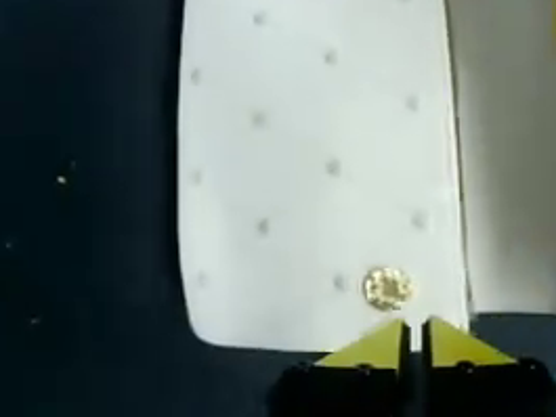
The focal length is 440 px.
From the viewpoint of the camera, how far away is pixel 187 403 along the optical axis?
24.7 cm

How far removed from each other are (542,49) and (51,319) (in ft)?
0.906

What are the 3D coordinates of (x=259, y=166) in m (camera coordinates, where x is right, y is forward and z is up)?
(-0.008, 0.193, 0.018)

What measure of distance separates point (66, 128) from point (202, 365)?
15.1cm

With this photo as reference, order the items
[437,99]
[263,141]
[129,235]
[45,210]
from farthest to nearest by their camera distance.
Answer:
[129,235] > [45,210] > [263,141] > [437,99]

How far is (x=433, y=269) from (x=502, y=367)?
9.1 centimetres

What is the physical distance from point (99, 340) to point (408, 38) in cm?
21.9

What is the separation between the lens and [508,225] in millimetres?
178

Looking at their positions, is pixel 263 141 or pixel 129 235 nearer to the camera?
pixel 263 141

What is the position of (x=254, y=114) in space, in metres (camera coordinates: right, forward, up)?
(-0.011, 0.194, 0.041)

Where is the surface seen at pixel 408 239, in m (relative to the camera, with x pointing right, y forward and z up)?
(0.050, 0.167, -0.013)

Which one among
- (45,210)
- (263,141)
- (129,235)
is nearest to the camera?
(263,141)

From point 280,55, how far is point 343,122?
43 mm

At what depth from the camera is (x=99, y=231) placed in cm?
23.0

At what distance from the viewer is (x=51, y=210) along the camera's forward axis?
8.57 inches

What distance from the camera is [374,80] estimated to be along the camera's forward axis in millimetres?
172

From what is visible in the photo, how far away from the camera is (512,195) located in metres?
0.175

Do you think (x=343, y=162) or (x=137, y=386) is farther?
(x=137, y=386)

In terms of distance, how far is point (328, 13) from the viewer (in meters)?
0.179

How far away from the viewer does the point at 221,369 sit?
0.258m

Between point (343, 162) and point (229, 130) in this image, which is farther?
point (229, 130)

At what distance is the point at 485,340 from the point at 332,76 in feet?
1.011

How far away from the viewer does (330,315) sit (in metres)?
0.179
